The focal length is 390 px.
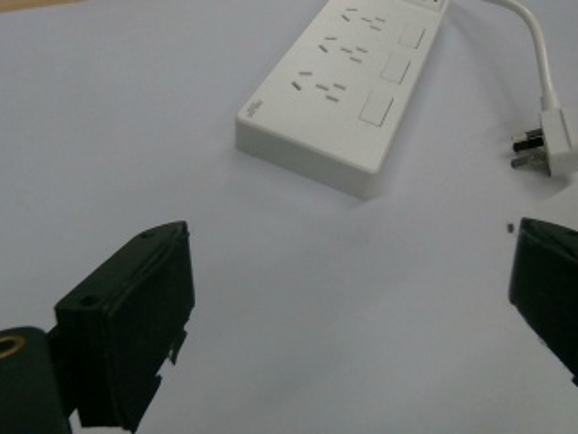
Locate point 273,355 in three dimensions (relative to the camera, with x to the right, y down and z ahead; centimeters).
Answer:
(-0.7, 6.2, 17.7)

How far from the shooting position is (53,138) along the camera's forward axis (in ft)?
0.775

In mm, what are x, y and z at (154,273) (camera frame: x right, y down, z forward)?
(-26, 11, 78)

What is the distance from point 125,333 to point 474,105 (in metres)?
0.286

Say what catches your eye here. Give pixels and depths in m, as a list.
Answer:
- power strip (342, 100): 0.234 m

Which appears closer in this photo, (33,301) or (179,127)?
(33,301)

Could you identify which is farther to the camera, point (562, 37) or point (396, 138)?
point (562, 37)

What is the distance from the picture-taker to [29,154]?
0.229m

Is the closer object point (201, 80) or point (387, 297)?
point (387, 297)

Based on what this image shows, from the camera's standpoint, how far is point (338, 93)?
23.8 centimetres

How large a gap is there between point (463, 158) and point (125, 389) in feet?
0.791

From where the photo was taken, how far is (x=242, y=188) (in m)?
0.225

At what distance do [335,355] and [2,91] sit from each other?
25.8 cm

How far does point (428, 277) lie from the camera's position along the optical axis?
20.3 cm

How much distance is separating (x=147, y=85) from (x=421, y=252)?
0.206 m

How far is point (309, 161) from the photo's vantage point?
220 millimetres

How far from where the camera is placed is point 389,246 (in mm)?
211

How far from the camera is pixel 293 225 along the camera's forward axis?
21.5 centimetres
